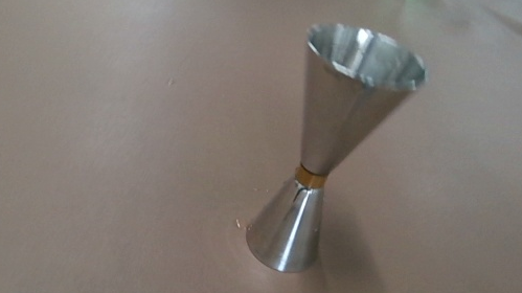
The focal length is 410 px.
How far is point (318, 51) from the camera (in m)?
0.17
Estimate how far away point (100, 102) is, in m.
0.29
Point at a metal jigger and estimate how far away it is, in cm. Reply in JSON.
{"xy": [343, 102], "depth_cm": 16.1}
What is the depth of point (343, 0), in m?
0.60
